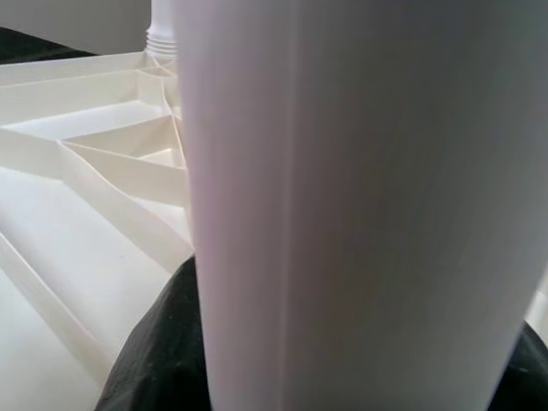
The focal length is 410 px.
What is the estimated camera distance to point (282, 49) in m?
0.05

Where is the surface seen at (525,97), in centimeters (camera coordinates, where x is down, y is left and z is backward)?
(-1.2, -2.9, -4.6)

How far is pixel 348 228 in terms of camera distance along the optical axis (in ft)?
0.16

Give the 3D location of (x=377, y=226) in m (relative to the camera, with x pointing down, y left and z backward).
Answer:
(0.003, -0.013, -0.050)

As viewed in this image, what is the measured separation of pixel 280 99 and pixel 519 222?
0.115 feet

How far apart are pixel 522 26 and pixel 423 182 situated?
0.02 meters

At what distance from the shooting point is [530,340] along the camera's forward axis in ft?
0.21

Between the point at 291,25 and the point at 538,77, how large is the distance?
2.8 centimetres

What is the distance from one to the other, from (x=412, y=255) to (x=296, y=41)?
0.03 m

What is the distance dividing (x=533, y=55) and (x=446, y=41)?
0.01 m

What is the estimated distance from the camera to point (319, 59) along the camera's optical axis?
4.5cm

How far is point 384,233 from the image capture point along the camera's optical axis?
0.05 meters

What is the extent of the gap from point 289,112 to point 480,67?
21mm

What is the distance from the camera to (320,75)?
0.04m

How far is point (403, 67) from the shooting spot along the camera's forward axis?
43 mm

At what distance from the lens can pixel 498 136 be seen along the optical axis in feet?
0.15

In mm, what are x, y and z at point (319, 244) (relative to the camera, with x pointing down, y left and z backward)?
(5, -6, -52)

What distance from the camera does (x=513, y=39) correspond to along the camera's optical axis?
1.69 inches
